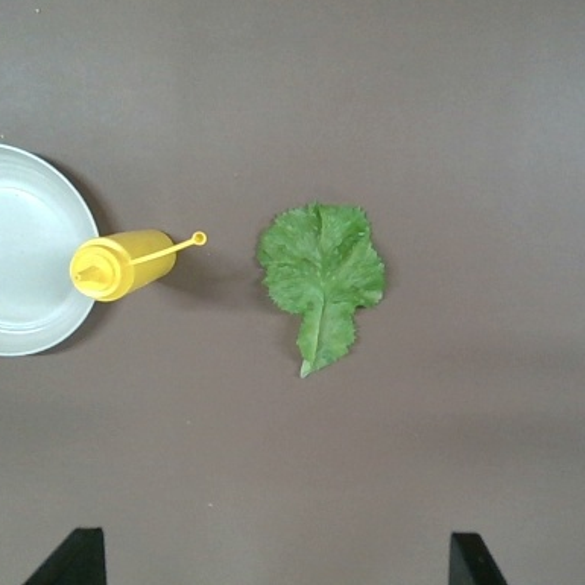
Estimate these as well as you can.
Relative to the jaws, the side-to-side position of the leaf is 1.6 cm to the right.
Relative to the jaws, the side-to-side position of the yellow squeeze bottle is 13.7 cm to the left.
In the gripper's forward direction, the gap from the tips to the leaf measures 40.6 cm.
The forward distance from the fingertips along the tool axis to the yellow squeeze bottle is 27.1 cm.
